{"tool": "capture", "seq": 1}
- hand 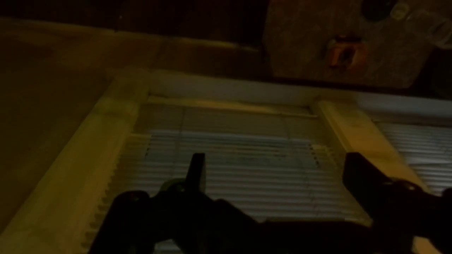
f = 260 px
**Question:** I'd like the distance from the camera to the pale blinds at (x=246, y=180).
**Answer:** 62.1 centimetres

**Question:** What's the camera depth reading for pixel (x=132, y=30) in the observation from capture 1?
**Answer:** 121.8 centimetres

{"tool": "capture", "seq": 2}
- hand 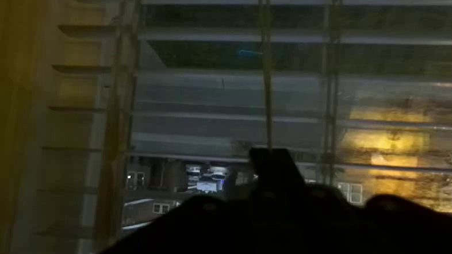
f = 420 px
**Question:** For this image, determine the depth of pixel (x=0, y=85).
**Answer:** 18.1 centimetres

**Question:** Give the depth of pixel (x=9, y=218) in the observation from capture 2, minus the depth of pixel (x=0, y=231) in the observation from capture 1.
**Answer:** -23.7 centimetres

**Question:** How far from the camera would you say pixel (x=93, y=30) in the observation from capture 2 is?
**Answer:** 21.3 centimetres

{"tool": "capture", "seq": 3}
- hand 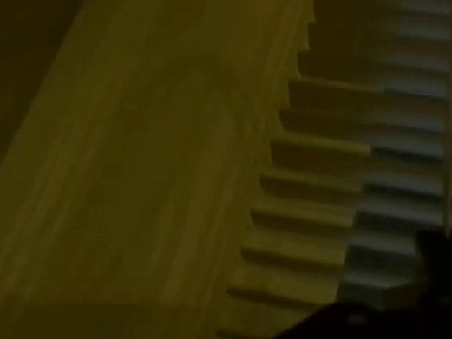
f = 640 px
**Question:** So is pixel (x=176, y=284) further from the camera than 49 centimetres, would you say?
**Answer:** No

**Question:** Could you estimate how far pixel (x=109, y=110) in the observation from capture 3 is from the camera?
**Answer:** 30.7 centimetres

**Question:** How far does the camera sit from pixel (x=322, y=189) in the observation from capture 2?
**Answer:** 13.3 centimetres

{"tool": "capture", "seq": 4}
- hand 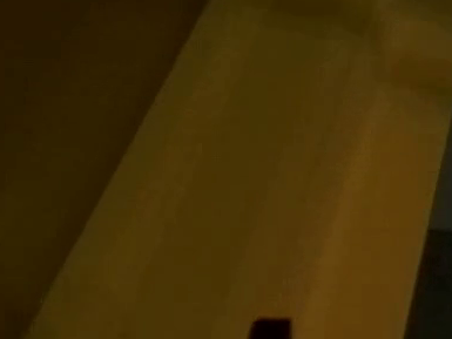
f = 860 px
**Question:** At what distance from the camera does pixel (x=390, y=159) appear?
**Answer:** 48.6 centimetres

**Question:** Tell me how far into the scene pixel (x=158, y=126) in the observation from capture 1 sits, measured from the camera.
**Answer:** 74.8 centimetres

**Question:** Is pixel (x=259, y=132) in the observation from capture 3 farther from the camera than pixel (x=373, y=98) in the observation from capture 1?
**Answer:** No

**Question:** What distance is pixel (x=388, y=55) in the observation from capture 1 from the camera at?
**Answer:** 79.8 centimetres

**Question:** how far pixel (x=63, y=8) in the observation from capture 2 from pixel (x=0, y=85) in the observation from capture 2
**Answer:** 4.9 centimetres

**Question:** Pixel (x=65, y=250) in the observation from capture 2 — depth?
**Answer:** 20.3 centimetres

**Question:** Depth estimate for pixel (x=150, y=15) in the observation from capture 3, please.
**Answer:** 32.9 centimetres

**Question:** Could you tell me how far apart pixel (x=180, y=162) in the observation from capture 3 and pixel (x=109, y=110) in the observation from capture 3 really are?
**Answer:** 4.3 centimetres

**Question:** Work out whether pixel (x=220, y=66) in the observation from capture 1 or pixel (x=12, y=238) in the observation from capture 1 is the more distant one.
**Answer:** Pixel (x=220, y=66) in the observation from capture 1

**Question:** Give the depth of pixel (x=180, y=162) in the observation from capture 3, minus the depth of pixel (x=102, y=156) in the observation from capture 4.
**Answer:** -18.9 centimetres

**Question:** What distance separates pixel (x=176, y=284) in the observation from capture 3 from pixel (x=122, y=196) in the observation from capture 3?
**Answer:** 4.9 centimetres

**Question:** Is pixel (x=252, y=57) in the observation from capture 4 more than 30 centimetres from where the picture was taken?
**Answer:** Yes

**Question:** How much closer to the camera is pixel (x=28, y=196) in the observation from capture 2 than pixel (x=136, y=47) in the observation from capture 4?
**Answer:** 35.6 centimetres

